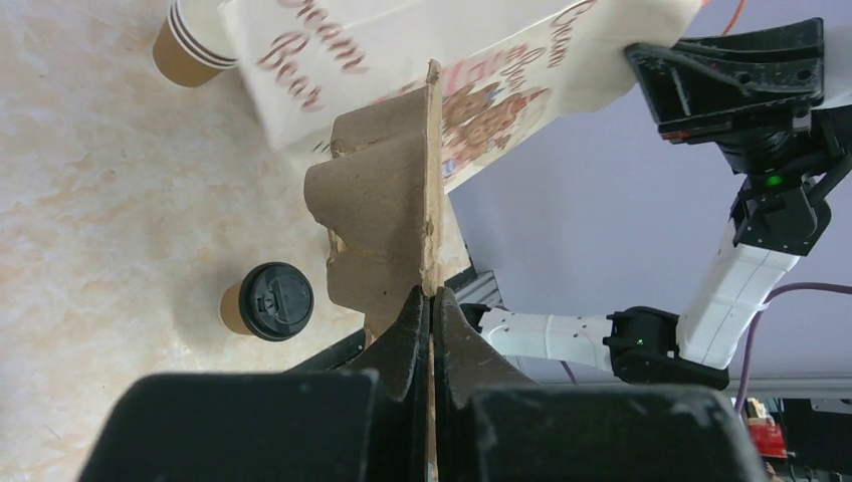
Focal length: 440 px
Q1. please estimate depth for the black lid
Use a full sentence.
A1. The photo places the black lid at a depth of 48.3cm.

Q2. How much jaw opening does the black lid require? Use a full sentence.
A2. To fit around the black lid, the fingers should spread 8.2cm.

